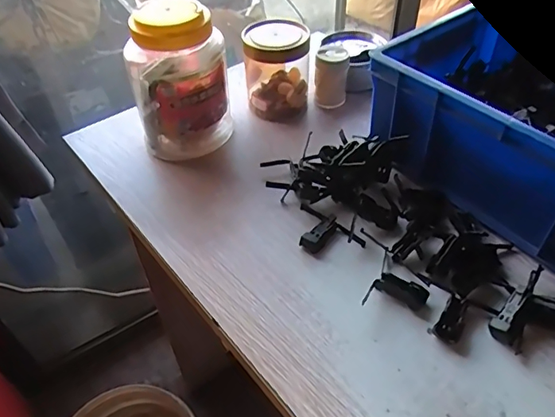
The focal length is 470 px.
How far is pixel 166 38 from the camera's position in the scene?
48.1cm

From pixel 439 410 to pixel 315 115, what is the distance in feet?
1.37

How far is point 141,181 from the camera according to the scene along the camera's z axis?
22.12 inches

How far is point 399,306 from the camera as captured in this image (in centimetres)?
42.9

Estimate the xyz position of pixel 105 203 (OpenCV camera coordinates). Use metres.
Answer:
(-0.406, -0.012, 1.107)

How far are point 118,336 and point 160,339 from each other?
106mm

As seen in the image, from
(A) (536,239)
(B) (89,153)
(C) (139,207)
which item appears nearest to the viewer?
(A) (536,239)

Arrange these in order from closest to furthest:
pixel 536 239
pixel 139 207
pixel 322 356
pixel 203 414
pixel 322 356 < pixel 536 239 < pixel 139 207 < pixel 203 414

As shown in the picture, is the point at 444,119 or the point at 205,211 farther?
the point at 205,211

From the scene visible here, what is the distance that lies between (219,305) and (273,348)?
6.8cm

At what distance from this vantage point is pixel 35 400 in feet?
3.59

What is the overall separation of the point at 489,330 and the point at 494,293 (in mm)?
46

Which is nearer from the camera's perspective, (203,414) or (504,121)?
(504,121)

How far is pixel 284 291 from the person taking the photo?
0.45 metres

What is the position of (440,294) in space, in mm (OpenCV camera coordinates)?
(149, 79, 428)

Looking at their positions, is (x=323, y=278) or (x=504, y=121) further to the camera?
(x=323, y=278)

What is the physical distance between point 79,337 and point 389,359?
967mm

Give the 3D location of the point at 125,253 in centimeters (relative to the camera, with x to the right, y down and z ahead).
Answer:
(-40.9, 12.1, 125.9)

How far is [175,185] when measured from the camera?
564mm

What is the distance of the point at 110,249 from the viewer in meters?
1.23

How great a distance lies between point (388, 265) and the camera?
1.519 feet

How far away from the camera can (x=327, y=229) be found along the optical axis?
0.48 metres

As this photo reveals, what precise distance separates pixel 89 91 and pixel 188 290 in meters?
0.84
